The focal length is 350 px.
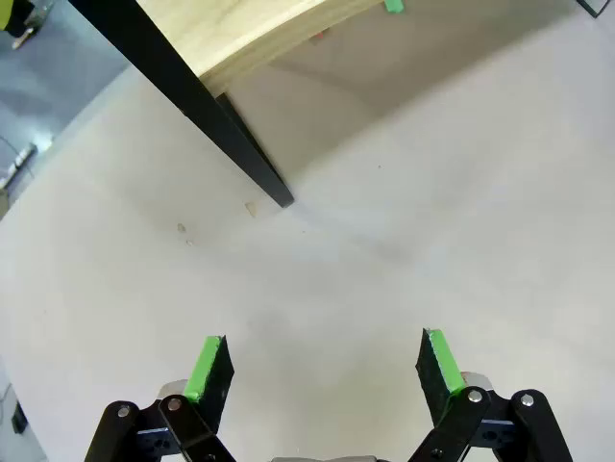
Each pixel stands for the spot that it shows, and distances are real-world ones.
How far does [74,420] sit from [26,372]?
0.088 metres

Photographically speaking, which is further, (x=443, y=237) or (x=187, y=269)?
(x=187, y=269)

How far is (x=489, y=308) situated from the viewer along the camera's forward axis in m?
0.222

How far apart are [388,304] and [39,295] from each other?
0.337 meters

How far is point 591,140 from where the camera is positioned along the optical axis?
22.3 centimetres

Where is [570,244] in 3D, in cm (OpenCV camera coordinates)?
(19.8, 0.6, 21.7)

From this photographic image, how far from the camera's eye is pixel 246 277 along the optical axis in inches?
9.81

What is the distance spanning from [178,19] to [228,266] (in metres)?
0.182

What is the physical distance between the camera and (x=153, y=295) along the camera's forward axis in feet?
0.847

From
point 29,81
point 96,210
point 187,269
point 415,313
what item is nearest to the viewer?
point 415,313

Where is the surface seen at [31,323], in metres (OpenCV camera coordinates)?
(-0.300, 0.092, 0.276)

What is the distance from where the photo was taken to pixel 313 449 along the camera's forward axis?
22.5 centimetres

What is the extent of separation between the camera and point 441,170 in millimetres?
240

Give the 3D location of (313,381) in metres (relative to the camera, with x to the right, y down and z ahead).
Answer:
(0.001, 0.102, 0.232)

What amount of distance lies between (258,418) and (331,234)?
0.147 meters

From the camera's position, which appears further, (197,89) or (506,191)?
(506,191)

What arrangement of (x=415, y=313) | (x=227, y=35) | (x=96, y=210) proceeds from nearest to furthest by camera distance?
1. (x=227, y=35)
2. (x=415, y=313)
3. (x=96, y=210)

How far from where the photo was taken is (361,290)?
0.776 ft

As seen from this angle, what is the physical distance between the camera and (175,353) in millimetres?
249

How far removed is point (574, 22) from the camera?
0.238m

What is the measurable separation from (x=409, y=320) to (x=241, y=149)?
16.0 centimetres

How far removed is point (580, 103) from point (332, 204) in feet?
0.806
